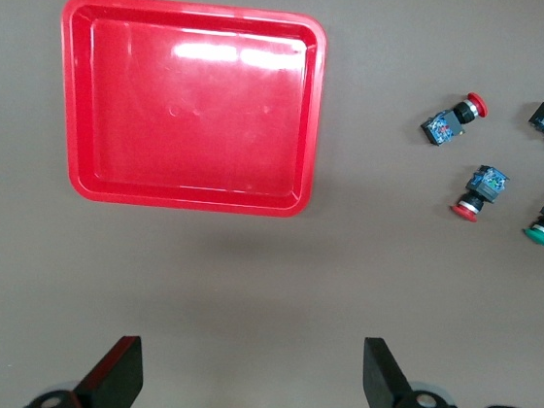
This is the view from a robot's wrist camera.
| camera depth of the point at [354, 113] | 52.0 cm |
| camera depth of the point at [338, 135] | 52.7 cm |
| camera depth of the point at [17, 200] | 55.1 cm |
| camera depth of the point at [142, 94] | 51.4 cm |
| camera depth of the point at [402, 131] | 52.6 cm |
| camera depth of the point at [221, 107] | 51.8 cm |
